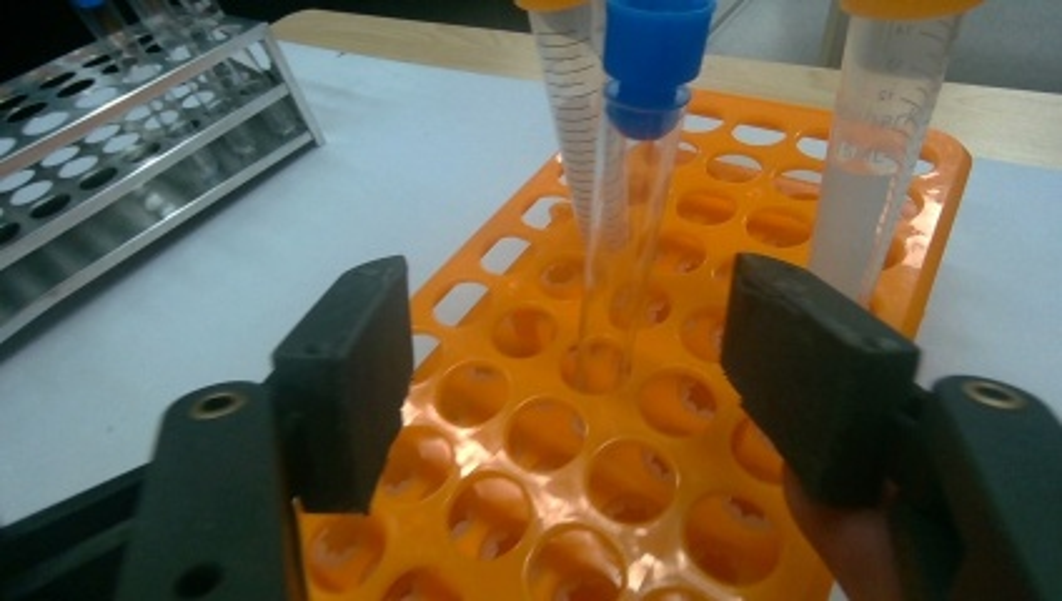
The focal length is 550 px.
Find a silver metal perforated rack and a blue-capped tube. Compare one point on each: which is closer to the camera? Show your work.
Silver metal perforated rack: pixel (154, 118), depth ≈ 27.5 cm
Blue-capped tube: pixel (654, 28), depth ≈ 7.9 cm
Comparison: 7.9 < 27.5
Closer to the camera: blue-capped tube
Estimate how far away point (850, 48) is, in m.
0.095
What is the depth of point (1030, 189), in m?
0.219
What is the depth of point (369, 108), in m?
0.355
